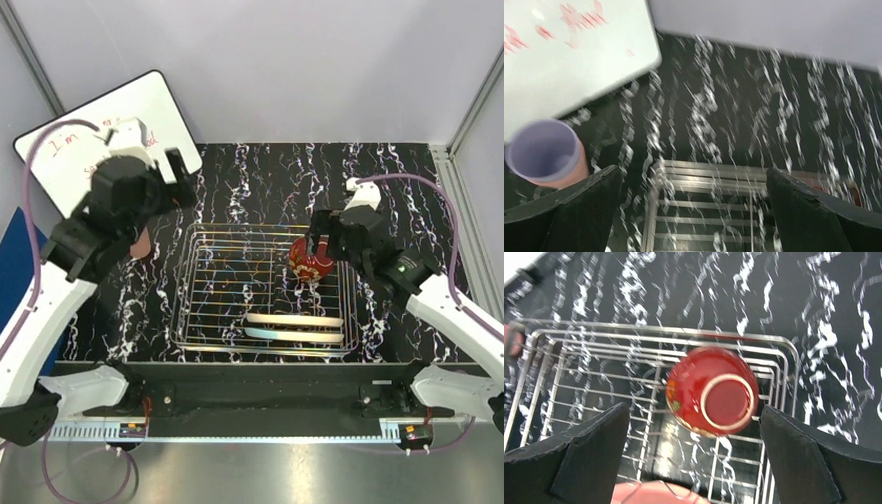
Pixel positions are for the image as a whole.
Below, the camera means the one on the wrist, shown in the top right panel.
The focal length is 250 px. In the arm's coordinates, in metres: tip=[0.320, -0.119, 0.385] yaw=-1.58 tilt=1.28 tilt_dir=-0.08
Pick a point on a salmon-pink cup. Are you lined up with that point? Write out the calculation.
Salmon-pink cup: at (579, 170)
Where the gripper would land if lowered straight down: (651, 225)
Offset right in the picture: about -0.123 m
Offset up in the picture: about 0.064 m
Picture right, in the arm's axes = (cos(yaw), sin(yaw)) = (cos(-1.58), sin(-1.58)) = (-0.009, -1.000)
Picture up, in the arm's axes = (-sin(yaw), cos(yaw)) = (1.000, -0.009)
Move = offset right * picture right + offset up * picture up = -0.123 * (-0.009, -1.000) + 0.064 * (1.000, -0.009) = (0.065, 0.122) m
Target = tip + move = (0.320, -0.119) + (0.065, 0.122) = (0.385, 0.003) m
Length of the move = sqrt(0.065^2 + 0.122^2) = 0.138 m
Lined up (within 0.02 m)? 0.138 >= 0.02, so no
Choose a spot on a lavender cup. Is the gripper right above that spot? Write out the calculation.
Lavender cup: at (541, 150)
Where the gripper would land if lowered straight down: (651, 225)
Offset right in the picture: about -0.184 m
Offset up in the picture: about 0.094 m
Picture right, in the arm's axes = (cos(yaw), sin(yaw)) = (cos(-1.58), sin(-1.58)) = (-0.009, -1.000)
Picture up, in the arm's axes = (-sin(yaw), cos(yaw)) = (1.000, -0.009)
Move = offset right * picture right + offset up * picture up = -0.184 * (-0.009, -1.000) + 0.094 * (1.000, -0.009) = (0.096, 0.183) m
Target = tip + move = (0.320, -0.119) + (0.096, 0.183) = (0.416, 0.064) m
Length of the move = sqrt(0.096^2 + 0.183^2) = 0.207 m
Lined up (within 0.02 m)? 0.207 >= 0.02, so no
